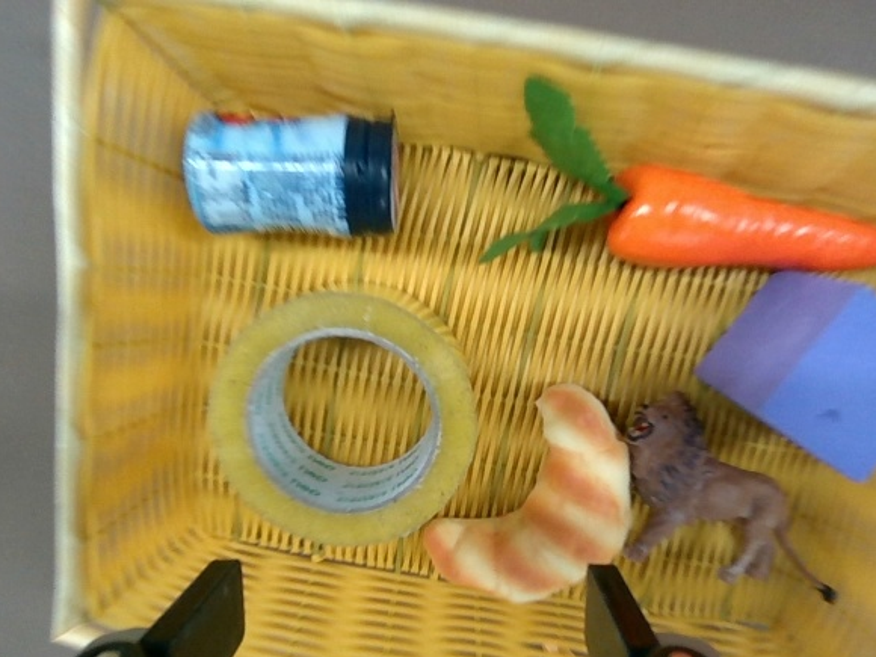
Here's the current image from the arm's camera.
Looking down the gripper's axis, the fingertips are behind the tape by 13.8 cm.
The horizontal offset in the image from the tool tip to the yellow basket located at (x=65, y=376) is 14.5 cm left.
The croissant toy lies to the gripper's right.
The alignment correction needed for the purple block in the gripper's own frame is 15.3 cm right and 5.0 cm up.
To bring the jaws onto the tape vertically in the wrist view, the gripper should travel 1.7 cm up.
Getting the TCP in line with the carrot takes 12.9 cm right and 10.7 cm up.
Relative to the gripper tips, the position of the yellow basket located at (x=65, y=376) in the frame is higher.
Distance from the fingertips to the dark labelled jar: 15.5 cm.
